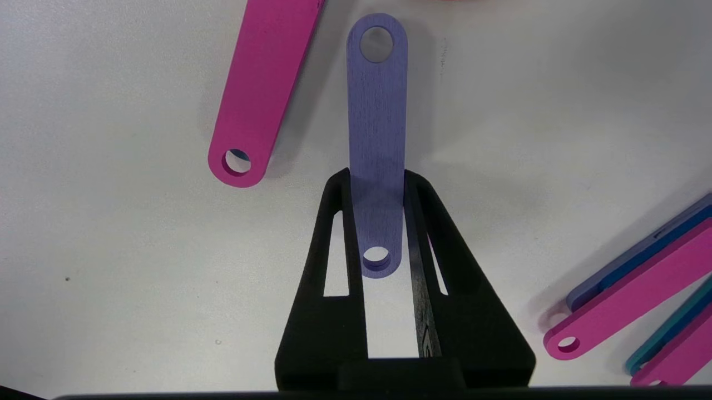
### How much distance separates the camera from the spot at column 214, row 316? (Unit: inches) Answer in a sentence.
From where the picture was taken, the spot at column 214, row 316 is about 6.4 in away.

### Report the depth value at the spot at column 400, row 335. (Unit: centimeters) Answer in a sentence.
Relative to the camera, the spot at column 400, row 335 sits at a depth of 16.7 cm.

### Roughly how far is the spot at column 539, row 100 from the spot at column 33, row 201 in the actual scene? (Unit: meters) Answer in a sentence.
The segment joining the spot at column 539, row 100 and the spot at column 33, row 201 has a length of 0.193 m.

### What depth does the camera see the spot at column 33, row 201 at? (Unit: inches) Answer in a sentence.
The distance between the lens and the spot at column 33, row 201 is 5.5 in.

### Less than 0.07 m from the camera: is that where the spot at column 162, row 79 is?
nope

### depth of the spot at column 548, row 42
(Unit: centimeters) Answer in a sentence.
The spot at column 548, row 42 lies at roughly 11.7 cm from the camera.

